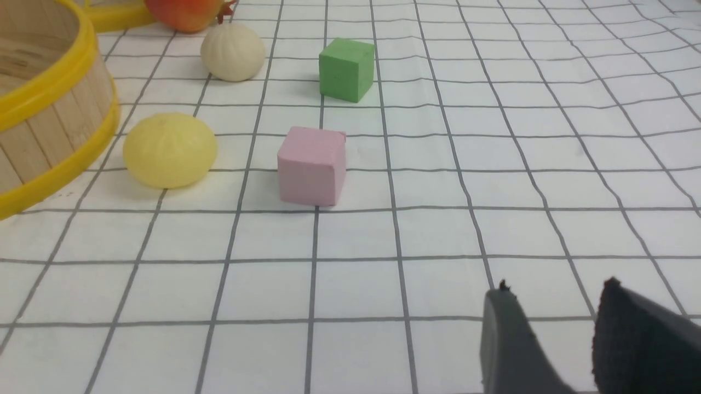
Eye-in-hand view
Suppose the yellow bun is pushed on its right side, camera view. Does it slide toward the pink cube at <312, 149>?
Answer: No.
If arms enter from the left and right edges of the photo and the nearer arm always does the grasp, should the right arm take the yellow bun?
Answer: No.
